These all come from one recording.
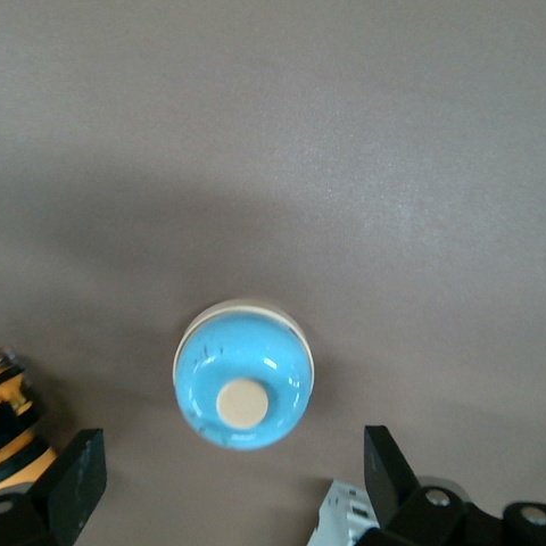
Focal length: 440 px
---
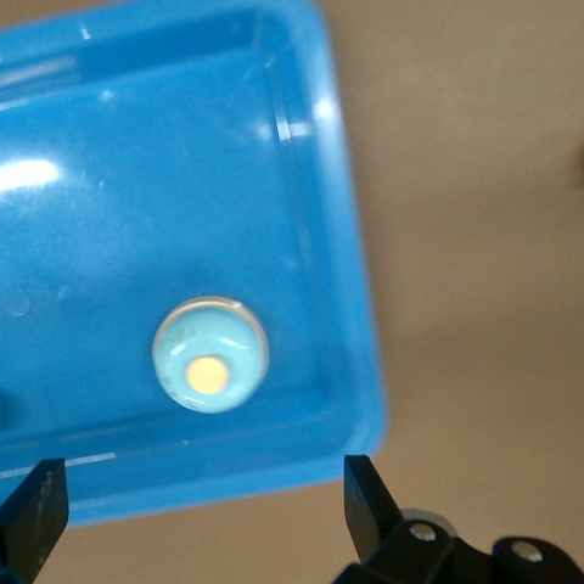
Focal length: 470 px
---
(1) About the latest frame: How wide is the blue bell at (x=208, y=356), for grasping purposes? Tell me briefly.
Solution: 62 millimeters or so.
